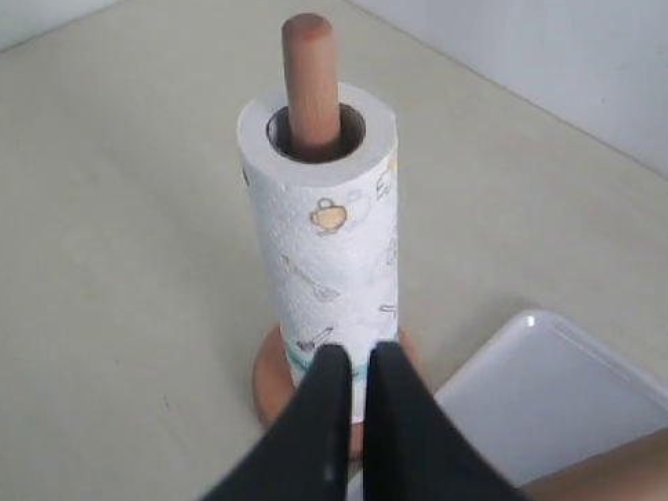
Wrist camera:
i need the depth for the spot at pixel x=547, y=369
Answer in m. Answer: Around 0.544 m
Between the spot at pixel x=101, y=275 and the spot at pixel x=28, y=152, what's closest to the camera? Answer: The spot at pixel x=101, y=275
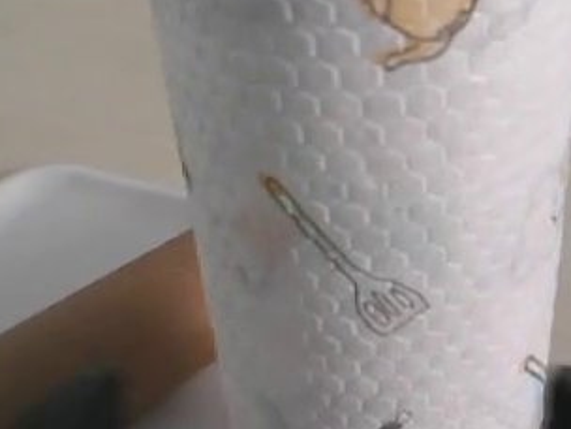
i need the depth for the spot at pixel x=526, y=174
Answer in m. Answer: Around 0.164 m
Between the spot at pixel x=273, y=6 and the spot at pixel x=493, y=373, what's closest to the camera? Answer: The spot at pixel x=273, y=6
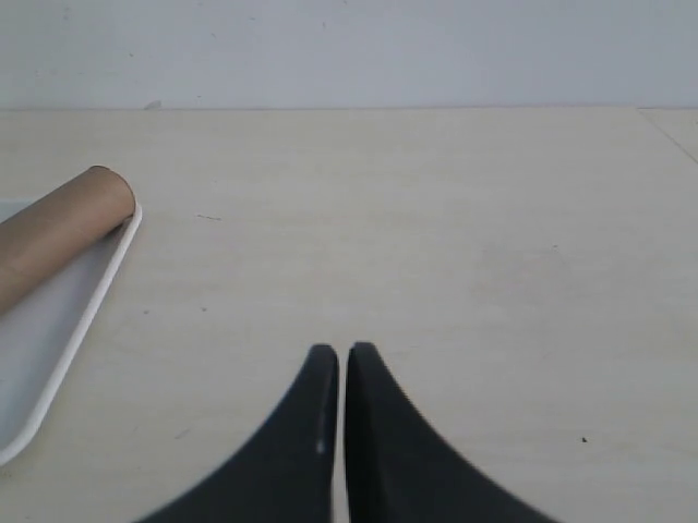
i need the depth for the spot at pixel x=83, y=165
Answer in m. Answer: Around 0.555 m
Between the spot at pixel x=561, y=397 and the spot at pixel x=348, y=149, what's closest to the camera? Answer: The spot at pixel x=561, y=397
